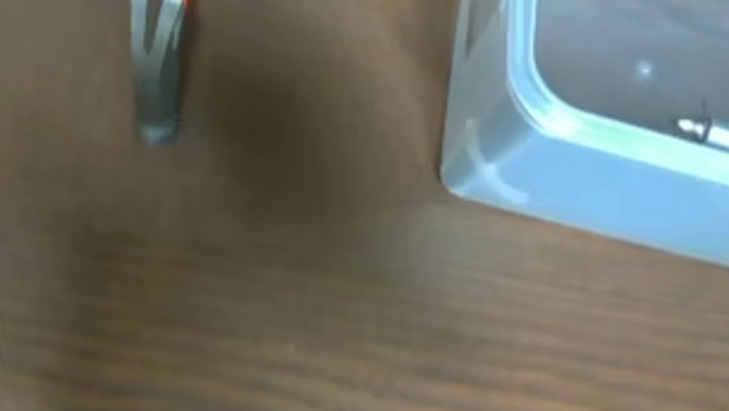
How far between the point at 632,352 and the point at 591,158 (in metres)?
0.104

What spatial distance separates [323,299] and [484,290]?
62 millimetres

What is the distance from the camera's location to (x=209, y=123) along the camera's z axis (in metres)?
0.291

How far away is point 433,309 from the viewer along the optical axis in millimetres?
291

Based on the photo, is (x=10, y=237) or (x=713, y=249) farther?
(x=713, y=249)

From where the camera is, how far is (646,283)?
31.6 cm

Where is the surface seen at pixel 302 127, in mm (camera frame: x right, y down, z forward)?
(-25, -30, 300)

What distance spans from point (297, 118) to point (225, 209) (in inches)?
1.84

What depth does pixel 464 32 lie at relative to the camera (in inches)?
12.38

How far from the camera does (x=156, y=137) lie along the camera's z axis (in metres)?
0.283

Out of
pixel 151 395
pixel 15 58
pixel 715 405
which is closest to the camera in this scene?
pixel 151 395

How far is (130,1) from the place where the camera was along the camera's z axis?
0.297 m

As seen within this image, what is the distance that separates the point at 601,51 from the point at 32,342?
0.258 metres

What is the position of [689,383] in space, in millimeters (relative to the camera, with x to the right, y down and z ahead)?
(123, 68, 307)

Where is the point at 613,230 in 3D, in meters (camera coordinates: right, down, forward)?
(0.097, 0.010, 0.315)

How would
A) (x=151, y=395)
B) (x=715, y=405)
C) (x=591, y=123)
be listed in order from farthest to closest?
1. (x=715, y=405)
2. (x=151, y=395)
3. (x=591, y=123)

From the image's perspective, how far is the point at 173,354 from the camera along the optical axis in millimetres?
263

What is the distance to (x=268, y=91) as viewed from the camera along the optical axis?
0.301 metres

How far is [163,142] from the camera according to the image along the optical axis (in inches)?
11.20

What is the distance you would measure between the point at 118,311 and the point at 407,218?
0.368 feet

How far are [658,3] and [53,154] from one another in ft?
0.886

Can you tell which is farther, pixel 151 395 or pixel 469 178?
pixel 469 178

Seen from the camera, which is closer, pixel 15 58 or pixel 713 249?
pixel 15 58
